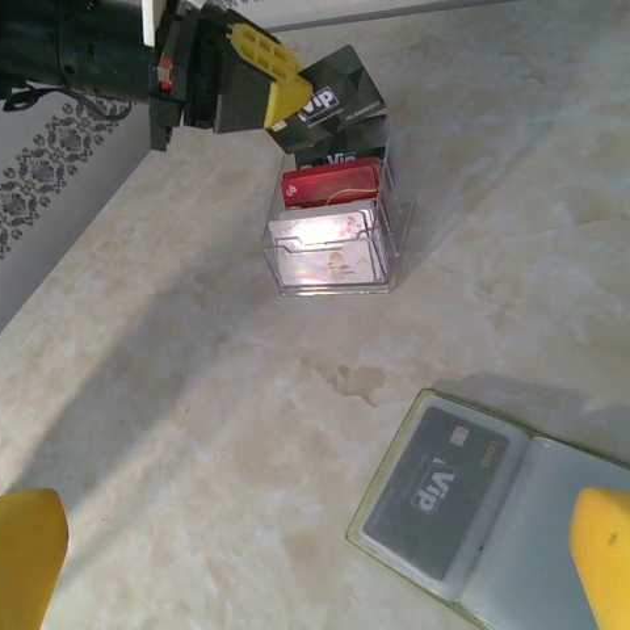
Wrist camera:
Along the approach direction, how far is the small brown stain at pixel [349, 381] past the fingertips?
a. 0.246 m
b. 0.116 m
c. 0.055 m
a. 0.246 m
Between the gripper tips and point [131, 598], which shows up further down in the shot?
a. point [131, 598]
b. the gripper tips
a. point [131, 598]
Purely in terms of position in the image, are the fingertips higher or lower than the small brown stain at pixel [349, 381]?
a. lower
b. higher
a. lower
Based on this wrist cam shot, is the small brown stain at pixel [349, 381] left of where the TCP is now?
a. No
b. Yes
a. No
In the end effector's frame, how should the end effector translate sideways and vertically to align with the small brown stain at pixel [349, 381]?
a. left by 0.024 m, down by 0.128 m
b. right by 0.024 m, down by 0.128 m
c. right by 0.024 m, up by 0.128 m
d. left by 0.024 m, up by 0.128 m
b. right by 0.024 m, down by 0.128 m
